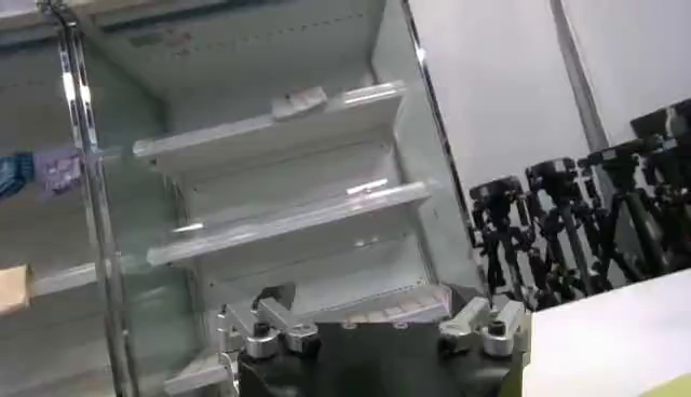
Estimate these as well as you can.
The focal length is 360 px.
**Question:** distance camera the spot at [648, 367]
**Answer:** Approx. 0.37m.

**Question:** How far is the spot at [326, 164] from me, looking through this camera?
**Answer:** Approx. 1.49m.

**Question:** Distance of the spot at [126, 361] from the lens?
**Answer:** Approx. 0.88m.

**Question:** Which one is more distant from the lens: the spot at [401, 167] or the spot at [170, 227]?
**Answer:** The spot at [401, 167].

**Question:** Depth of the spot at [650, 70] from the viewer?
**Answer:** Approx. 1.86m.

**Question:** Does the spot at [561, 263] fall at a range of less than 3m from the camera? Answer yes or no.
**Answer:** Yes.

